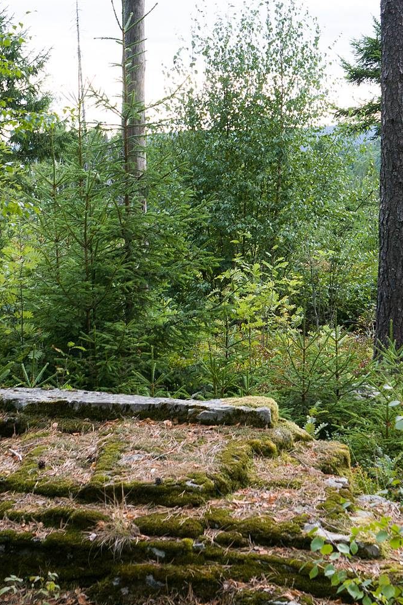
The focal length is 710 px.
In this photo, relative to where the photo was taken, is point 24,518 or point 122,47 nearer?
point 24,518

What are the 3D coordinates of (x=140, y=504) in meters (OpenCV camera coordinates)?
(-0.34, 1.10, 4.07)

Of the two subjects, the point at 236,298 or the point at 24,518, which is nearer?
the point at 24,518

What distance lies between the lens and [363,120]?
1877 centimetres

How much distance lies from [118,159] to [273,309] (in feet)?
10.3

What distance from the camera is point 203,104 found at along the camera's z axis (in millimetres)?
16527

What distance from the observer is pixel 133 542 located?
3.72m

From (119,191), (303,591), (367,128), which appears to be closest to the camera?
(303,591)

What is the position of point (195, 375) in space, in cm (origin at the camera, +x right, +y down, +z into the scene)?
(-5, 67, 682)

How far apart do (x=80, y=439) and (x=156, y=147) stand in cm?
289

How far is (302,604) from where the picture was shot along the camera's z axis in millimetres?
3323

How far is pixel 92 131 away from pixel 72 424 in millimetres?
2695

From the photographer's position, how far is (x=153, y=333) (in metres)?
6.45

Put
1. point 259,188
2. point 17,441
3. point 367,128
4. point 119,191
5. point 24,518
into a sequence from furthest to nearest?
point 367,128
point 259,188
point 119,191
point 17,441
point 24,518

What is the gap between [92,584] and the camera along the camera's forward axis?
366 centimetres

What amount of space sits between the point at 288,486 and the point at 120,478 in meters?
0.98

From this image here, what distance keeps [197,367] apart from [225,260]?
26.8 ft

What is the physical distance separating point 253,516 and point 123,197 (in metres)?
3.61

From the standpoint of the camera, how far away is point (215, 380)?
645cm

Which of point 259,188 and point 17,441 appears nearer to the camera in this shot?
point 17,441

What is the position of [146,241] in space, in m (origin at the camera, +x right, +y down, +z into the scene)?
(-0.49, -0.56, 6.37)

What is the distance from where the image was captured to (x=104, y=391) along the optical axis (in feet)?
20.3

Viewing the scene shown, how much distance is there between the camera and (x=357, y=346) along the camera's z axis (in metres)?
8.34
